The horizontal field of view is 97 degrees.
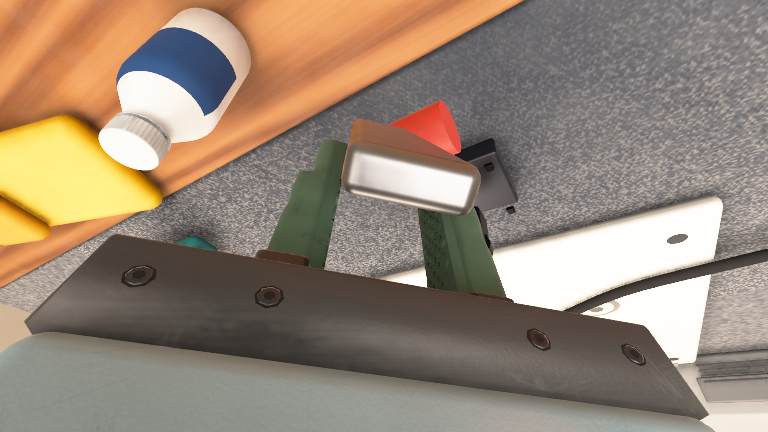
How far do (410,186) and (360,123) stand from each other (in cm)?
7.7

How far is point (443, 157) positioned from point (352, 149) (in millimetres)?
23

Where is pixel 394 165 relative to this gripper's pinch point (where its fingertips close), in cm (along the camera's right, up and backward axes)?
(0.3, -0.7, 7.0)

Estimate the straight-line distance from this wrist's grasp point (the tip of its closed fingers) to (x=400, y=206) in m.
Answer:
0.301

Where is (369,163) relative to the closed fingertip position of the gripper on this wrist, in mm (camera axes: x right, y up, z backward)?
(-3, -7, 70)

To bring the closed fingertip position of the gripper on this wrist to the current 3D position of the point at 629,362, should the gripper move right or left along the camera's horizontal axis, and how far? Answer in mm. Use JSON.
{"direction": "right", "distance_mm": 48}

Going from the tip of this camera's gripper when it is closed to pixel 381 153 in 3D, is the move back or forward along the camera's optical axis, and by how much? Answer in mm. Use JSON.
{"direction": "back", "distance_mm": 70}

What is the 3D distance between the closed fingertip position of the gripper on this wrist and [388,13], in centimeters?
18.5

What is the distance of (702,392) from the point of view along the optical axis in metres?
0.728

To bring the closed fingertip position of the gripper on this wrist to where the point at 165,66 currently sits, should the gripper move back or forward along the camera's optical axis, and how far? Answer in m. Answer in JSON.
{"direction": "forward", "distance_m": 0.072}

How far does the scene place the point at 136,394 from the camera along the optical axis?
0.042m

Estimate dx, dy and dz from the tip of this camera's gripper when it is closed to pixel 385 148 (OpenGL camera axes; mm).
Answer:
(0, -3, 69)

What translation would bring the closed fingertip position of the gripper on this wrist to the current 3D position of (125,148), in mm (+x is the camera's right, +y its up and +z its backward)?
(-160, 22, -61)

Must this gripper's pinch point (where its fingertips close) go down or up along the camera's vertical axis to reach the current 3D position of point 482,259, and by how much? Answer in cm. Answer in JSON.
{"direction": "down", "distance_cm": 3.2}

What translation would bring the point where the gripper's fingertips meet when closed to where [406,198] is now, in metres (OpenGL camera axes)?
(0.006, -0.015, 0.067)

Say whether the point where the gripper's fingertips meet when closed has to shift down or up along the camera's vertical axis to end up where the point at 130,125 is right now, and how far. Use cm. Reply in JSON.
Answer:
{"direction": "up", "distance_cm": 3.5}

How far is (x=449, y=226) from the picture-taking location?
11.2 cm

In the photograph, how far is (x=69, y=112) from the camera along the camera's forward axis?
36.9 centimetres

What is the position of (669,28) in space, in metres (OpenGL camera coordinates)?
(0.221, 0.145, -0.266)
